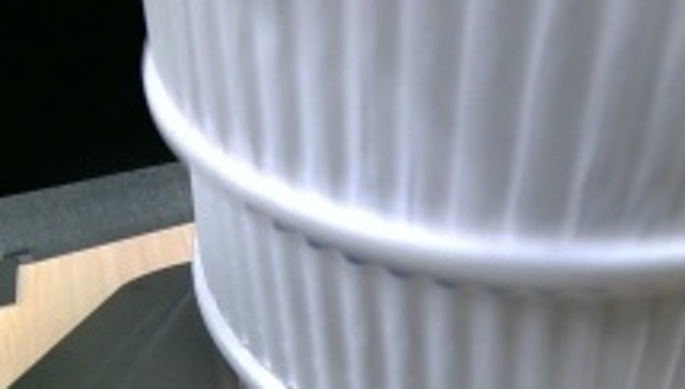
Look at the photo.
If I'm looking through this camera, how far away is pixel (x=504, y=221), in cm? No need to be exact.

5 centimetres

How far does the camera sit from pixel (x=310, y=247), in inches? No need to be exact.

2 inches

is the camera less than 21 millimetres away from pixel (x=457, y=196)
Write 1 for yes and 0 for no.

0

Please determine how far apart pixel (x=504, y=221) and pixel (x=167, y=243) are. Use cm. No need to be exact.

48 centimetres

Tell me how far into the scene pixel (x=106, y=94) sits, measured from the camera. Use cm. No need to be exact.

140 centimetres

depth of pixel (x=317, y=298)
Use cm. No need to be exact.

6 centimetres

